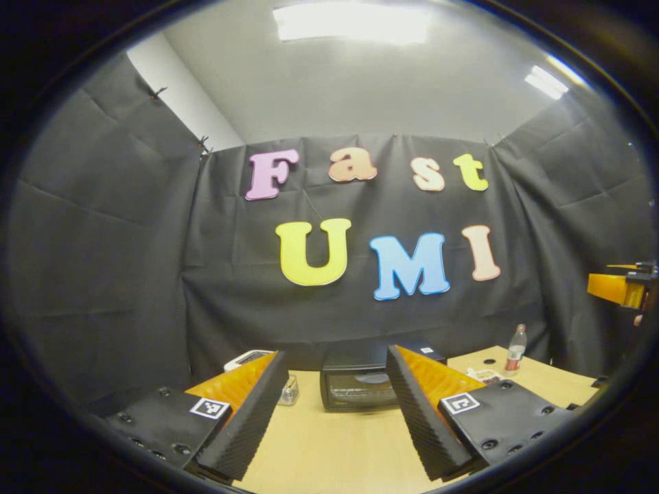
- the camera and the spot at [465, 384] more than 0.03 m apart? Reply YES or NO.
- YES
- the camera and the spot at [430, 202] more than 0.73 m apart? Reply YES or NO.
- YES
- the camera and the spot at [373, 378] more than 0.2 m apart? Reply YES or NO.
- YES
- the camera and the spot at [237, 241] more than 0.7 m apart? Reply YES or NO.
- YES
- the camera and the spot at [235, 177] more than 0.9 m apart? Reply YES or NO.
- YES
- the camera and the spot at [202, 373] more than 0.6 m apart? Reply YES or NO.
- YES
